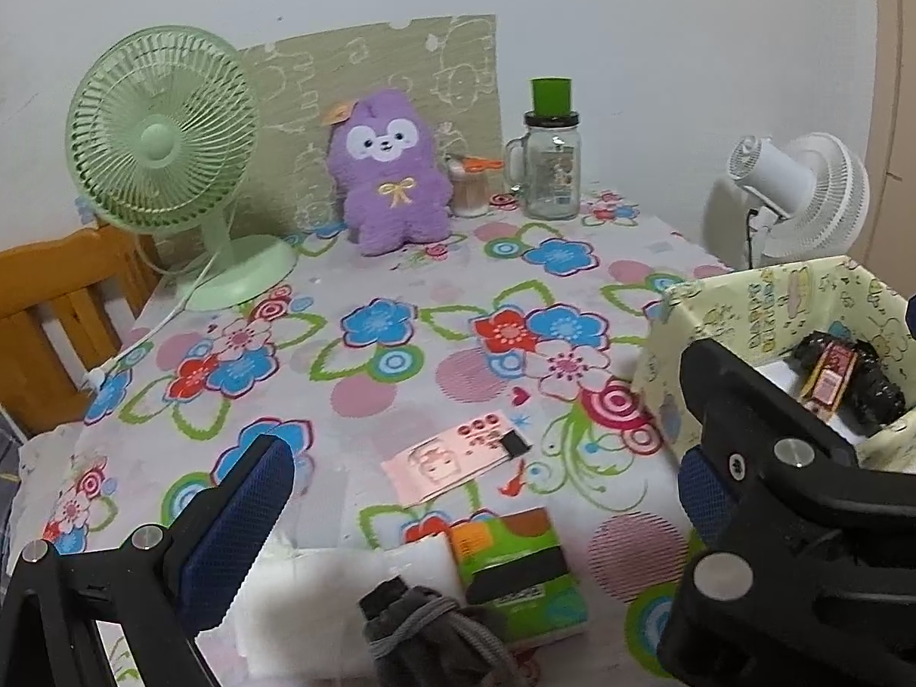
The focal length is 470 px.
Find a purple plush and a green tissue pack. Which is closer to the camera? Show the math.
Purple plush: at (392, 171), depth ~ 53.5 cm
Green tissue pack: at (524, 573), depth ~ 19.9 cm
Compare the depths: 19.9 < 53.5
Answer: green tissue pack
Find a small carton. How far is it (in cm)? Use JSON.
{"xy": [832, 375], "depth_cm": 23.7}
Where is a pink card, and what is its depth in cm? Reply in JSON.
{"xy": [456, 455], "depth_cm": 28.5}
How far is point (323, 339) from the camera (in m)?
0.41
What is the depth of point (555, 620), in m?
0.18
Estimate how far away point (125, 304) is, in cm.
58.7
